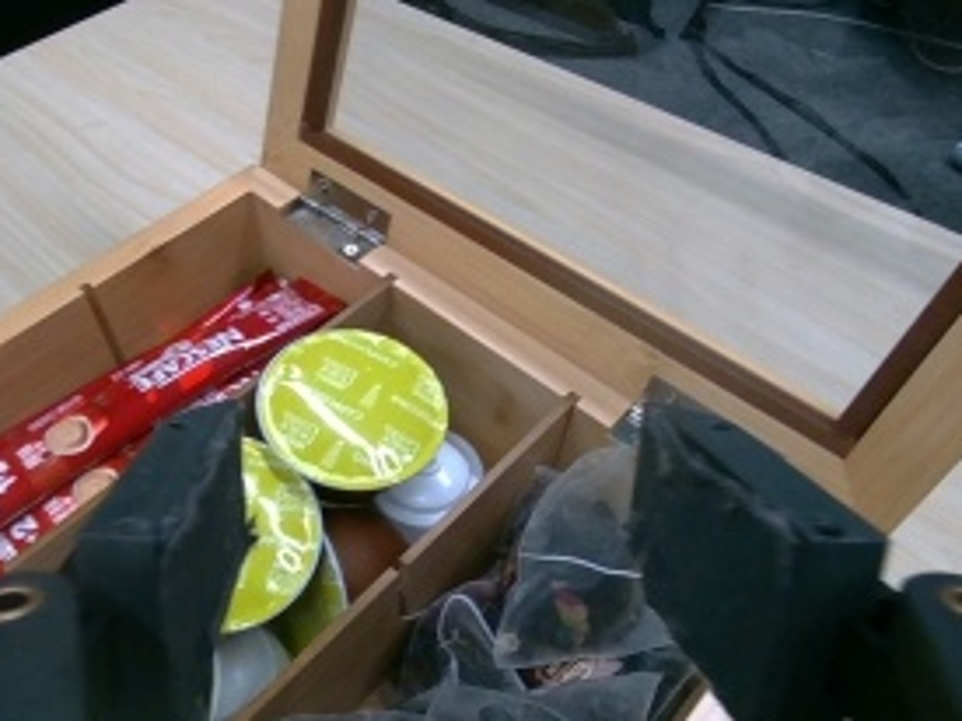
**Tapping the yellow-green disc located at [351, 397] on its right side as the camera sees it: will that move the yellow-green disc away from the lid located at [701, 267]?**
Yes

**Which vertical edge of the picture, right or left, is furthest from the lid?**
Left

